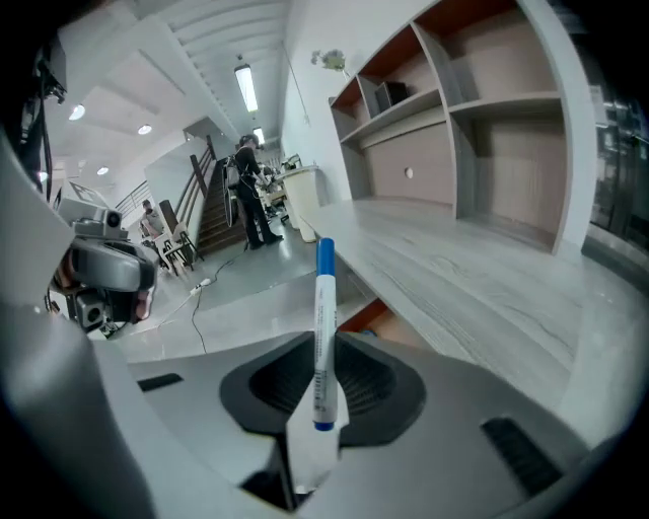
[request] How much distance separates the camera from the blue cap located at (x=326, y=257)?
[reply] ~12 cm
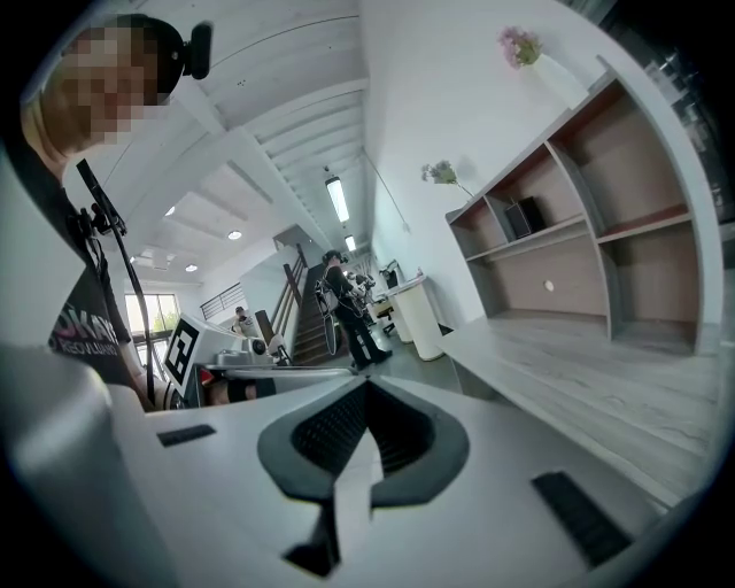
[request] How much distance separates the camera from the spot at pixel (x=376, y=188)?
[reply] ~178 cm
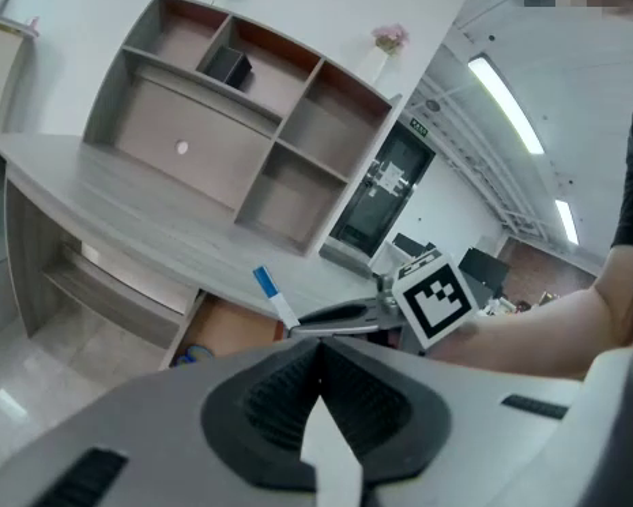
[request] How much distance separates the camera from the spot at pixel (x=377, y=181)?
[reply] ~293 cm
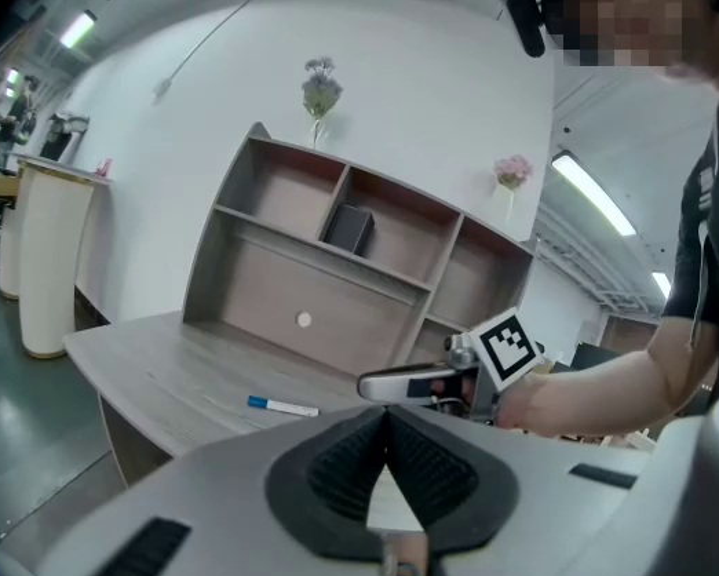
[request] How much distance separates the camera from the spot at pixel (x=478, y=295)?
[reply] ~49 cm
